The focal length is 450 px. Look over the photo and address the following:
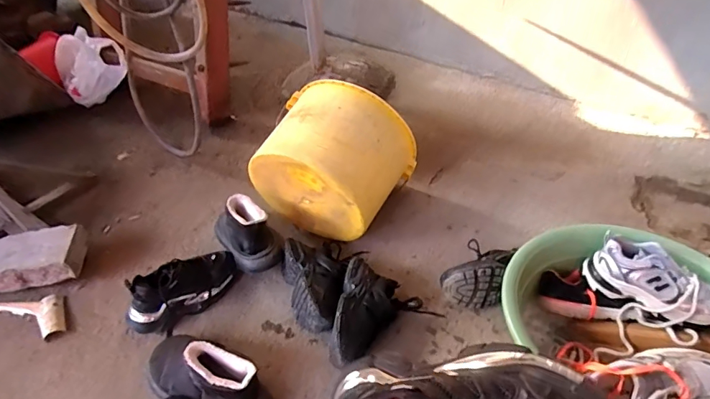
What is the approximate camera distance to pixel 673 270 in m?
0.834

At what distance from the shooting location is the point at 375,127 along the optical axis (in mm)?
1114

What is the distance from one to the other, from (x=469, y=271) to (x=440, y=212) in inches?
11.89

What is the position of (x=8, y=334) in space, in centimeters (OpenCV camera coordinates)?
(-76.6, 29.8, 99.9)

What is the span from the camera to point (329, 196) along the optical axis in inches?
40.43

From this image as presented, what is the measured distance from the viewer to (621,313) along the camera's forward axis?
2.862 feet

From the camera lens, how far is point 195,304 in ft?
3.279

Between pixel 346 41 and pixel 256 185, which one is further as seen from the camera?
pixel 346 41

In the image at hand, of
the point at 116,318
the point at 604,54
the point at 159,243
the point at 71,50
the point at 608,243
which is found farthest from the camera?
the point at 71,50

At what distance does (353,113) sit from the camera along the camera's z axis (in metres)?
1.086

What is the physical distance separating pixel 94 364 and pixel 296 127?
0.674 meters

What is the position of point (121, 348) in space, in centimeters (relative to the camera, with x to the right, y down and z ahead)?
(-49.5, 31.6, 95.7)

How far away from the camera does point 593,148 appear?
1.394m

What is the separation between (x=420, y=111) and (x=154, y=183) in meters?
0.914

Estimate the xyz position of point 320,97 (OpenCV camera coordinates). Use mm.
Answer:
(-88, -256, 1136)

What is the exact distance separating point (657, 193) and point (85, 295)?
151.6 cm

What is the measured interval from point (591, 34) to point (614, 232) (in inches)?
31.62

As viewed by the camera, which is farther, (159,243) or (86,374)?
(159,243)

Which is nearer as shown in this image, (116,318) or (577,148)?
(116,318)

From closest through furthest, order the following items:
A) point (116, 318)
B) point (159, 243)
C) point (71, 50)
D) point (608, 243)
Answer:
point (608, 243) → point (116, 318) → point (159, 243) → point (71, 50)

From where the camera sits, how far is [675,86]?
1338 millimetres

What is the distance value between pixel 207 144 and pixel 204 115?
92 mm

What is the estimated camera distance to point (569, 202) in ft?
4.025
